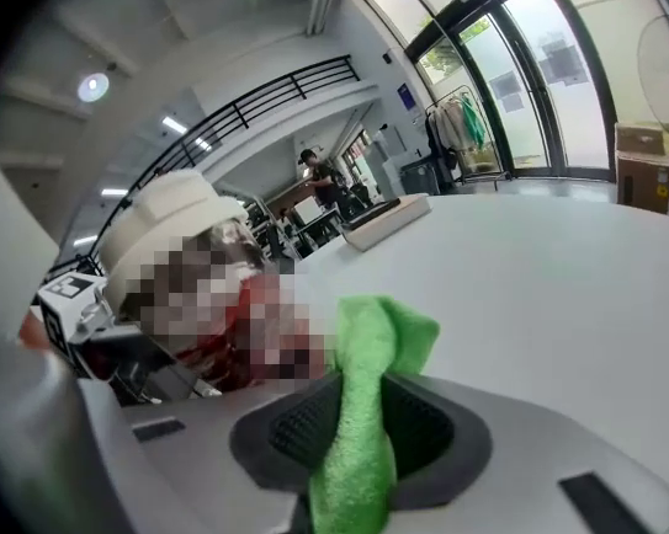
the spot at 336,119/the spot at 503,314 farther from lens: spot at 336,119
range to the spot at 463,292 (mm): 174
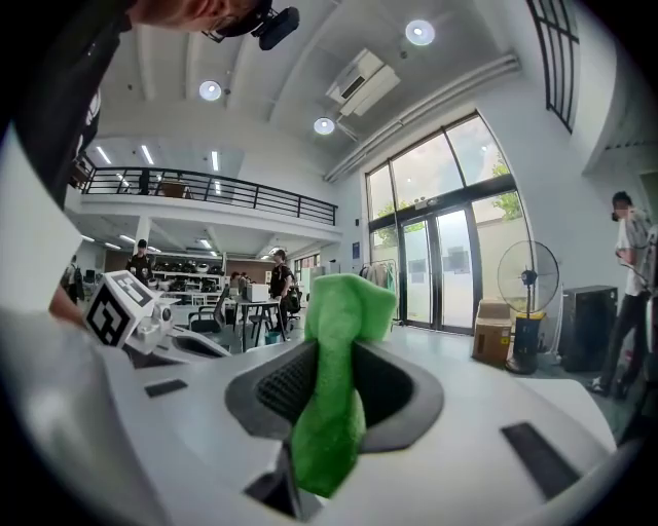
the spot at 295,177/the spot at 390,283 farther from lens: spot at 295,177
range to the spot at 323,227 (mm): 4618
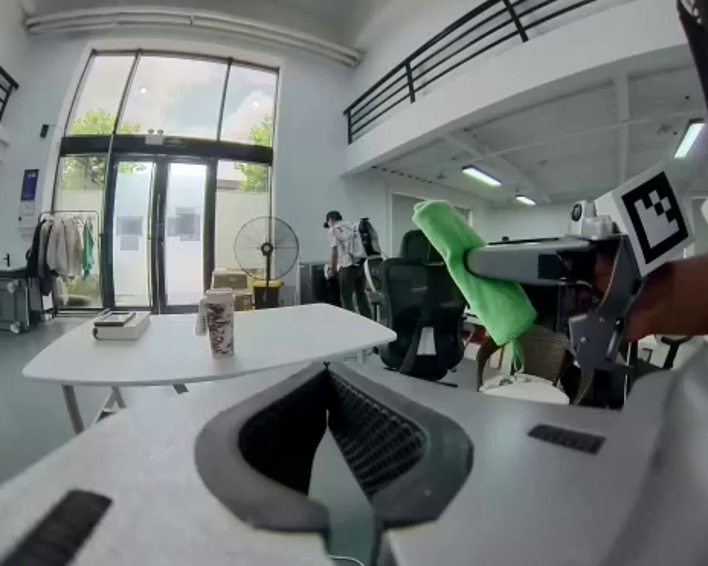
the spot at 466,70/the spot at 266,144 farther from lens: spot at 266,144
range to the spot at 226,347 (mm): 594
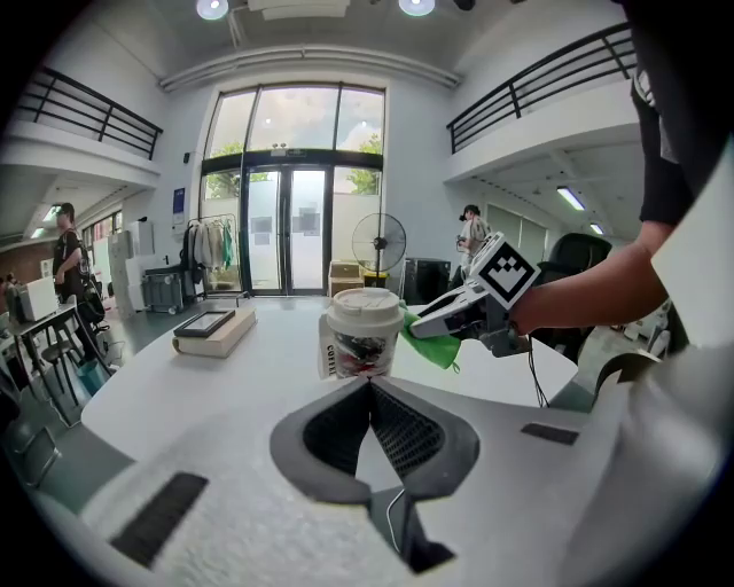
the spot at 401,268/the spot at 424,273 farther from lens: spot at 401,268
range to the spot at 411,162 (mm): 2716
